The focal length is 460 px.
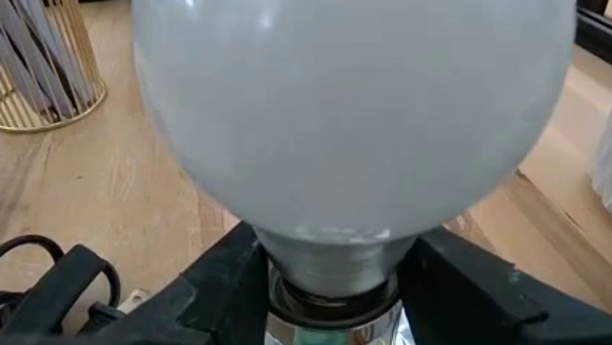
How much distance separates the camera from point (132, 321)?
0.202 ft

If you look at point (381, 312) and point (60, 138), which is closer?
point (381, 312)

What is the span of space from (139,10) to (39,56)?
0.26 meters

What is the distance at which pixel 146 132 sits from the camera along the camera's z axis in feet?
0.95

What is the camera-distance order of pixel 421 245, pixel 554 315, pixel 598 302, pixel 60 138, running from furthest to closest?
pixel 60 138, pixel 598 302, pixel 421 245, pixel 554 315

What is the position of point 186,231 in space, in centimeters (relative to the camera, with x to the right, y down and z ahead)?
(-5.7, 2.8, 22.4)

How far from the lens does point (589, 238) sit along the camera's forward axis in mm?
219

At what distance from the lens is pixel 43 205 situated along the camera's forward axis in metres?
0.24

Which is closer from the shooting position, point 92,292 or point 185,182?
point 92,292

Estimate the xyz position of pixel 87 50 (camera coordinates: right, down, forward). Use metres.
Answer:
(-0.148, -0.082, 0.310)

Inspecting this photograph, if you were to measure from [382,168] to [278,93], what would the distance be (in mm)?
15

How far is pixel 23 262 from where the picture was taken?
0.682ft

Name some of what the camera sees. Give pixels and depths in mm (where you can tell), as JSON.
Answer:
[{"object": "lightbulb", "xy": [355, 75], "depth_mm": 51}, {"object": "gold wire basket", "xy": [13, 36]}]

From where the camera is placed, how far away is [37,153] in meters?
0.27

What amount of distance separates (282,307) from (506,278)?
0.04m

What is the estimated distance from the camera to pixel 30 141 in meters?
0.28

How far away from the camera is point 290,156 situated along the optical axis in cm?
5.6

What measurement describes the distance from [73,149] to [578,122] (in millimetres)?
309
